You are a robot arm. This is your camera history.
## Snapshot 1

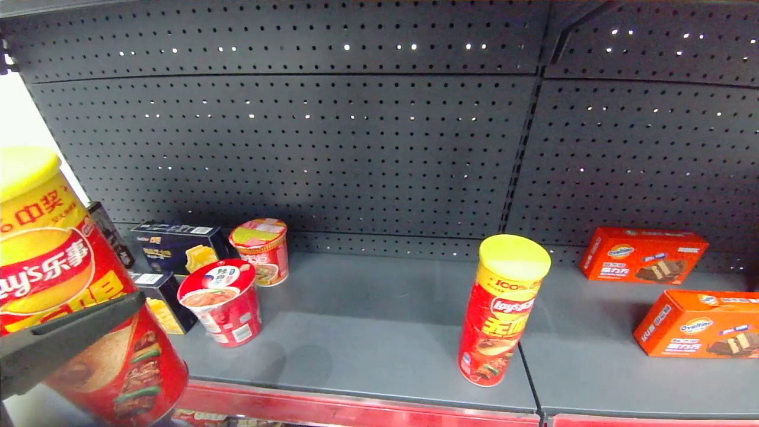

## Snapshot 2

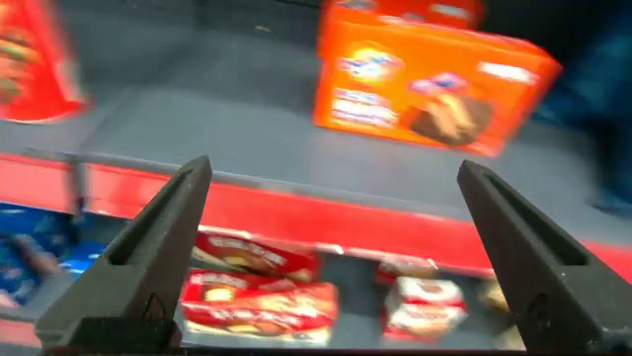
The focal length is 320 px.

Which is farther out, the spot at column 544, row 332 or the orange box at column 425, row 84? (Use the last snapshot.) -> The orange box at column 425, row 84
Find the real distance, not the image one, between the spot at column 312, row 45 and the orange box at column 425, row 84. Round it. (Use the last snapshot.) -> 0.24 meters
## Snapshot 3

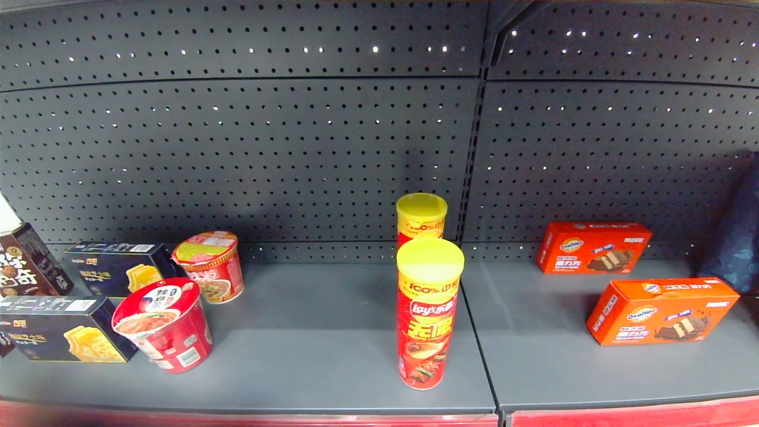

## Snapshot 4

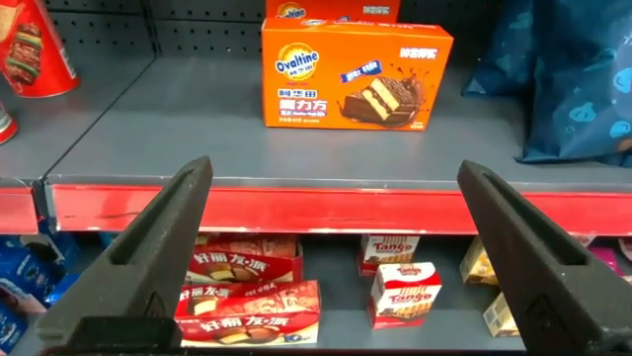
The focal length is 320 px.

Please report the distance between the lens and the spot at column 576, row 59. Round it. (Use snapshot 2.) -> 0.38 meters
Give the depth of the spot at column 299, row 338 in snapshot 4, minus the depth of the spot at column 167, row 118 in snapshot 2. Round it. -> 0.24 meters
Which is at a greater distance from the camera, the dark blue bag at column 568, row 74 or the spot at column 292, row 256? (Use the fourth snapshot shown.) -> The spot at column 292, row 256
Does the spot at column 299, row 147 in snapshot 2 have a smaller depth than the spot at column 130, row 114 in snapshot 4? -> Yes
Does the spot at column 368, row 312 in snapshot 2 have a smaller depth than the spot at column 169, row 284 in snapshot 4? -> No
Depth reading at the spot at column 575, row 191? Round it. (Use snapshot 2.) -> 0.30 meters
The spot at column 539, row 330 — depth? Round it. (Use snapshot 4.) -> 0.08 meters
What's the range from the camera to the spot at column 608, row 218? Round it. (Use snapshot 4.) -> 0.31 meters
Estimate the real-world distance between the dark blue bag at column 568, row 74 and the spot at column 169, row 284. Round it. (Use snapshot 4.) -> 0.38 meters
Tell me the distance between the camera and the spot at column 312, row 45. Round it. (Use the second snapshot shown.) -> 0.48 meters
